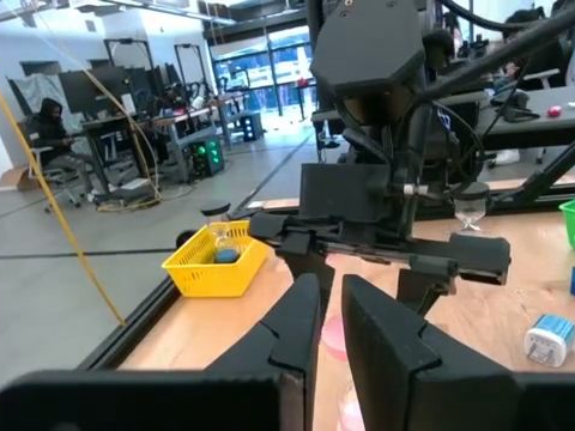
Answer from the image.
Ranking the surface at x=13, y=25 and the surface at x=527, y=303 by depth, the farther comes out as the surface at x=13, y=25.
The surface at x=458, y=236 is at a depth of 22.9 cm.
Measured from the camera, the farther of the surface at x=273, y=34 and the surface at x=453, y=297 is the surface at x=273, y=34.
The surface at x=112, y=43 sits 457.6 cm from the camera.
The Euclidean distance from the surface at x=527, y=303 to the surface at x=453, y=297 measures 7.3 cm.
